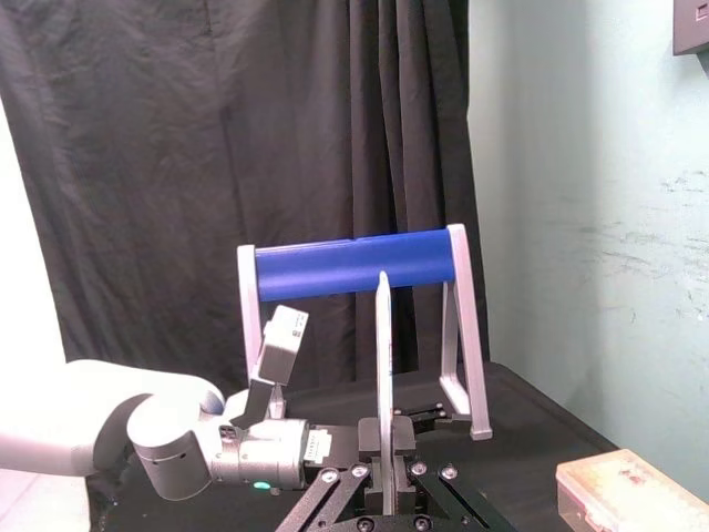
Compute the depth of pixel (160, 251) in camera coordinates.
1.30m.
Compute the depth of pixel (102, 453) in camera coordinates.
0.38m.
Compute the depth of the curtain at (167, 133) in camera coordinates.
1.23m.
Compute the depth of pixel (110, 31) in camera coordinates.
1.21m.
